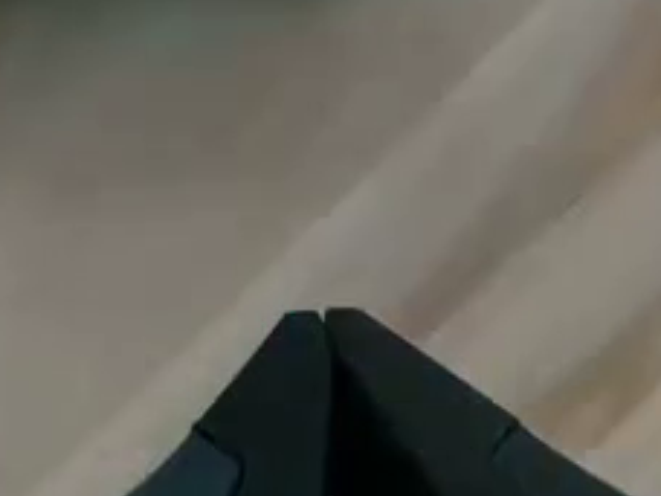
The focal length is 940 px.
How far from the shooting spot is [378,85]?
17.8 centimetres

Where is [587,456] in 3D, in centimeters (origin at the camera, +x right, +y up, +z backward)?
(5.7, -4.7, -22.0)

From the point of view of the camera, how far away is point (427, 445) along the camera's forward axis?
73 millimetres

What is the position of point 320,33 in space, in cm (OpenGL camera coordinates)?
(-0.2, 3.9, -17.1)

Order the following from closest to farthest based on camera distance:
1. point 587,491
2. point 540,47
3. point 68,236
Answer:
point 587,491, point 68,236, point 540,47

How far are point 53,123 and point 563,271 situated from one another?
11.1cm

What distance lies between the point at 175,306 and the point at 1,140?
0.044 m

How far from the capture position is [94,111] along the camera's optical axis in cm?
15.9

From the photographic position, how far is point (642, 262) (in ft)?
0.696

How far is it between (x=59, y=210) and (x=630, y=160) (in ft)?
0.391

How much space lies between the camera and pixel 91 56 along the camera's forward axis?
6.14 inches

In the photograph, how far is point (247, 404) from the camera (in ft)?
0.259

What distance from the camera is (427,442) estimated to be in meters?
0.073

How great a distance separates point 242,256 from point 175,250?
0.013m

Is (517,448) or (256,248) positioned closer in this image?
(517,448)

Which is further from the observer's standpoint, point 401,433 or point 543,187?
point 543,187

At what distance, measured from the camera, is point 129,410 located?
0.576ft

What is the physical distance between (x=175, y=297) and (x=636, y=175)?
102 mm

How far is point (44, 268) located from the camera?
0.163m

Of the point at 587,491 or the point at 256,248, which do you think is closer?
the point at 587,491

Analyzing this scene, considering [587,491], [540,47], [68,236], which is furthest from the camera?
[540,47]

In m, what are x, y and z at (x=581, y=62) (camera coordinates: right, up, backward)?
(0.050, 0.038, -0.193)
